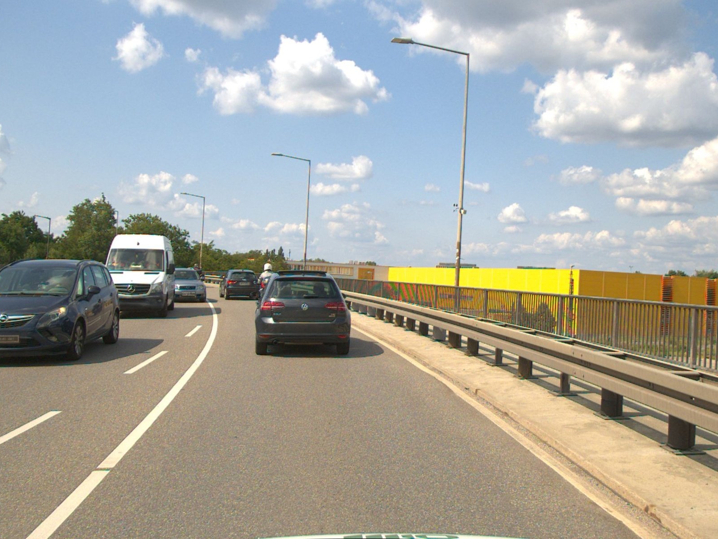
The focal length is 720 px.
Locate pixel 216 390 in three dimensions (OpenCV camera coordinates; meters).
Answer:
(-1.80, 1.45, 9.14)

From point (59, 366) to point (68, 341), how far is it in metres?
0.61

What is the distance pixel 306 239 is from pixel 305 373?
38778mm

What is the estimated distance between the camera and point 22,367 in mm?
11176

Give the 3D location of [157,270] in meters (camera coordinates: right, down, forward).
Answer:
(-6.32, 0.04, 22.80)

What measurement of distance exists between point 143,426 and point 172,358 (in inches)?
217

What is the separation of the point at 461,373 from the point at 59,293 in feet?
22.7

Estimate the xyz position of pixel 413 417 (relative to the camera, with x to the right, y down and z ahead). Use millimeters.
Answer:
(578, 1482, 7617)

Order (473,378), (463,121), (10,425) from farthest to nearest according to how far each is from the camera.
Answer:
(463,121) → (473,378) → (10,425)

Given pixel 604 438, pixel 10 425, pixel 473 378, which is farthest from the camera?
pixel 473 378

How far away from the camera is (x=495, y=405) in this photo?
8196mm

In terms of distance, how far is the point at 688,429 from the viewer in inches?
227

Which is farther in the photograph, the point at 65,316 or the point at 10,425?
the point at 65,316

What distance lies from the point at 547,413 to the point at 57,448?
4.63 meters

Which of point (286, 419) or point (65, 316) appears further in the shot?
point (65, 316)

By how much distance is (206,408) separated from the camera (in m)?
7.97

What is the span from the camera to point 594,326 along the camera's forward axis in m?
14.1

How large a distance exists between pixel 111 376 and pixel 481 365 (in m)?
5.40

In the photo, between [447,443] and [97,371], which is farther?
[97,371]

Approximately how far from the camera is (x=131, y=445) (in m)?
6.28

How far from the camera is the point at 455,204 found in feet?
80.9

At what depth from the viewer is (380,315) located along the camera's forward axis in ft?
70.9

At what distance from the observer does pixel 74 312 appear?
11967 millimetres
